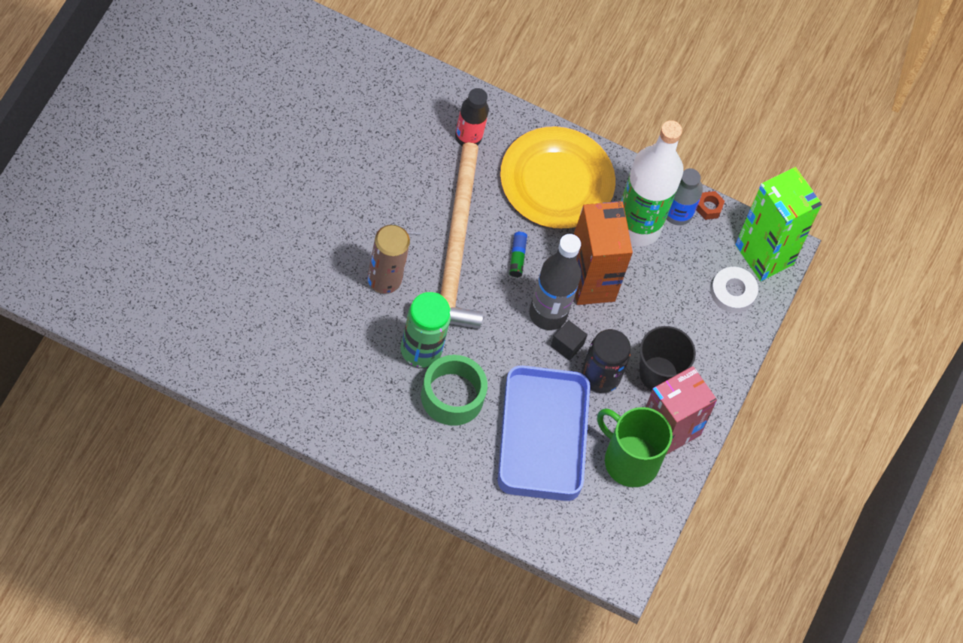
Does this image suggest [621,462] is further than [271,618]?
No

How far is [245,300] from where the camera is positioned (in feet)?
15.102

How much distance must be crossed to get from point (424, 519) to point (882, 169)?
1633 millimetres

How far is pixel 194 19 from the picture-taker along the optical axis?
4812 millimetres

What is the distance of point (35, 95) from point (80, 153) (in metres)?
0.116

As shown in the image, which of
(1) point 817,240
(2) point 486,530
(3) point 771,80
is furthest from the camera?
(3) point 771,80

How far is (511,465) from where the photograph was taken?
14.869ft

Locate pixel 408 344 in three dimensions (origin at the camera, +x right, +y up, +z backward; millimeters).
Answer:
(-109, -34, -4537)

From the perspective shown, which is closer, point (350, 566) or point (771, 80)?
point (350, 566)

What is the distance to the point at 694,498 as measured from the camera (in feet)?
14.920

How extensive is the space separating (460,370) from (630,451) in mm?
284

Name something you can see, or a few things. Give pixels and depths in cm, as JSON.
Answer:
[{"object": "cup", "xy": [664, 355], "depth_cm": 463.4}, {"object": "bottle", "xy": [652, 186], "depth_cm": 455.9}]

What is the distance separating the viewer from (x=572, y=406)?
458.7 cm

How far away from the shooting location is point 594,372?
14.937 ft

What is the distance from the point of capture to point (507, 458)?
4.536 meters

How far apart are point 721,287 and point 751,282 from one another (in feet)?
0.161

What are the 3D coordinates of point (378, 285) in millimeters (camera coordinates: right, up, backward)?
(-157, 54, -4613)

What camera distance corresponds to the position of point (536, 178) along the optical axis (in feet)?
15.598
